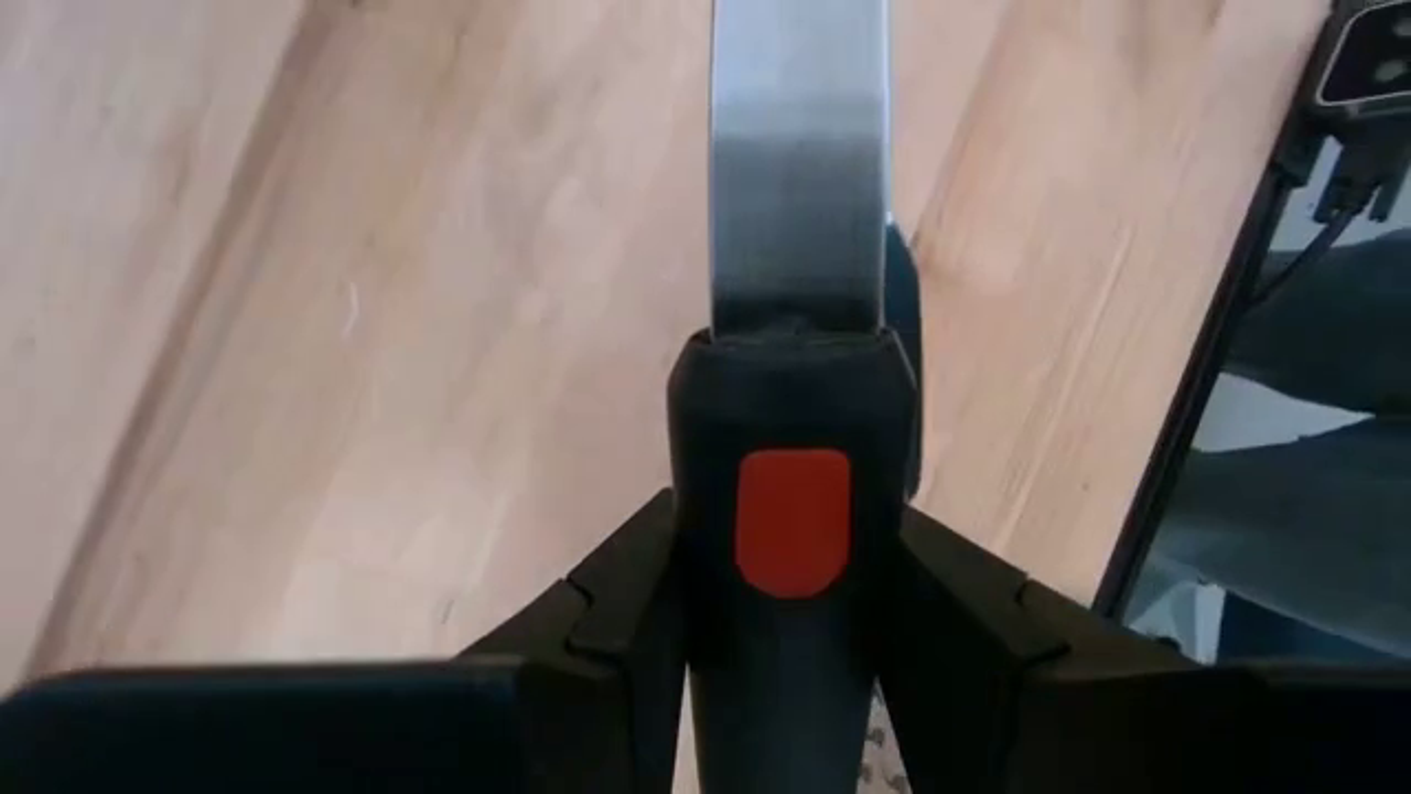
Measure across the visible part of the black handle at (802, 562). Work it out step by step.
Physical size ~ 2.3 cm
Edge pixels: (679, 564), (884, 562)
Size in pixels = sqrt((884 - 679)**2 + (564 - 562)**2) = 205 px
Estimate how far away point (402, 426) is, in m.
0.190
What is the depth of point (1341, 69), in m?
0.283
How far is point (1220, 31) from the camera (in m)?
0.280
